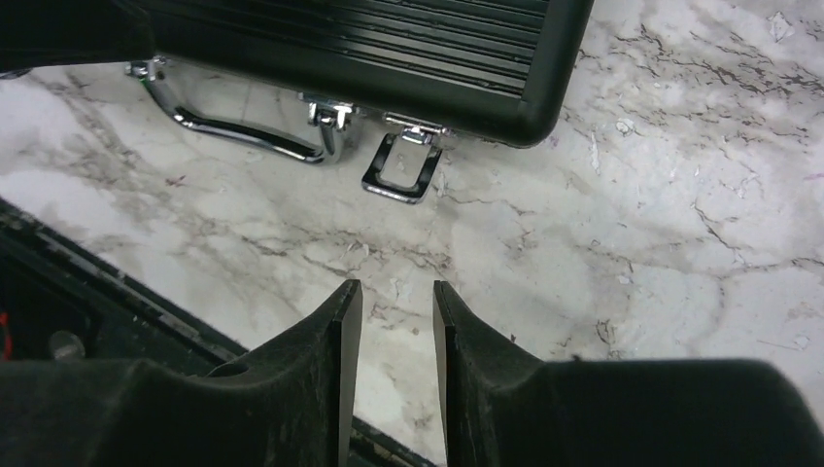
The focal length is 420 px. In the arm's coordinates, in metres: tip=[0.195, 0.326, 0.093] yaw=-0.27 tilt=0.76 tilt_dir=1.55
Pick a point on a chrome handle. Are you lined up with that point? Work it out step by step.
Chrome handle: pixel (243, 131)
Going straight down, the gripper lands at: (439, 250)
Gap right in the image ≈ -0.107 m
Gap up in the image ≈ 0.065 m
Image right, in the arm's axes = (cos(yaw), sin(yaw)) = (cos(-0.27), sin(-0.27)) = (0.964, -0.267)
Image up, in the arm's axes = (-sin(yaw), cos(yaw)) = (0.267, 0.964)
Move = gap right × image right + gap up × image up = -0.107 × (0.964, -0.267) + 0.065 × (0.267, 0.964) = (-0.086, 0.091) m
Goal = tip + move = (0.195, 0.326) + (-0.086, 0.091) = (0.109, 0.417) m
Length of the move = √((-0.086)² + 0.091²) = 0.125 m
Lined up (within 0.02 m)? 0.125 ≥ 0.02, so no
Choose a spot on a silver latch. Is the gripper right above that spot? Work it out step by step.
Silver latch: pixel (400, 168)
Going straight down, the gripper lands at: (439, 250)
Gap right in the image ≈ -0.020 m
Gap up in the image ≈ 0.043 m
Image right, in the arm's axes = (cos(yaw), sin(yaw)) = (cos(-0.27), sin(-0.27)) = (0.964, -0.267)
Image up, in the arm's axes = (-sin(yaw), cos(yaw)) = (0.267, 0.964)
Move = gap right × image right + gap up × image up = -0.020 × (0.964, -0.267) + 0.043 × (0.267, 0.964) = (-0.008, 0.047) m
Goal = tip + move = (0.195, 0.326) + (-0.008, 0.047) = (0.187, 0.373) m
Length of the move = √((-0.008)² + 0.047²) = 0.048 m
Lined up (within 0.02 m)? 0.048 ≥ 0.02, so no
